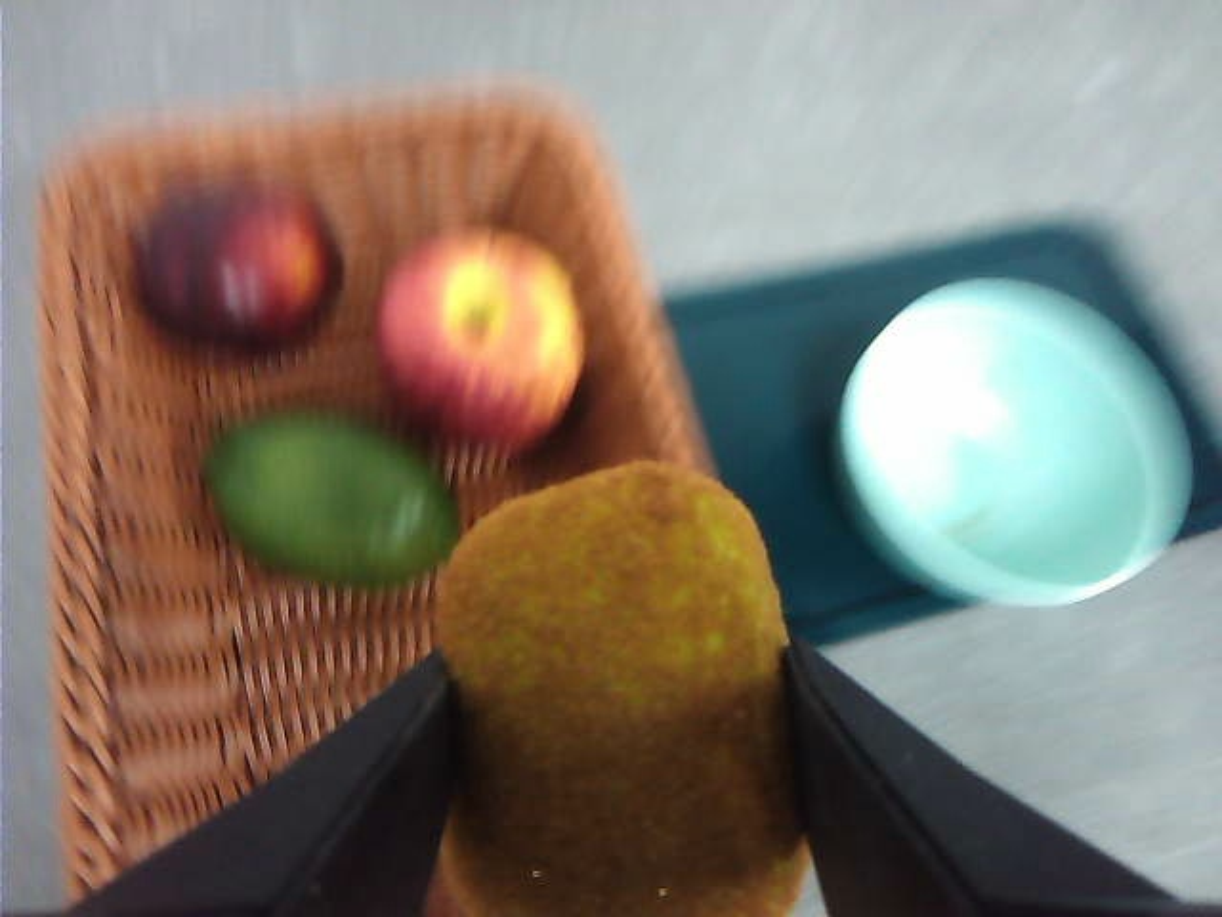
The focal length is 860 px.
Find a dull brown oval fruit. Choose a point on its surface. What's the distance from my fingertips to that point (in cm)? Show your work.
Where the fingertips would meet: pixel (632, 668), depth: about 12.3 cm
Dull brown oval fruit: pixel (615, 688), depth: about 10.2 cm
Ahead = object depth - fingertip depth = 10.2 - 12.3 = -2.1 cm
Right of the fingertips: about -0.2 cm
Down from the fingertips: about -0.3 cm
Straight-line distance = sqrt(ahead^2 + right^2 + down^2) = sqrt((-2.1)^2 + (-0.2)^2 + (-0.3)^2) = 2.1 cm
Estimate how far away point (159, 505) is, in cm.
28.4
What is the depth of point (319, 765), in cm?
9.0
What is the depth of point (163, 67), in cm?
38.8
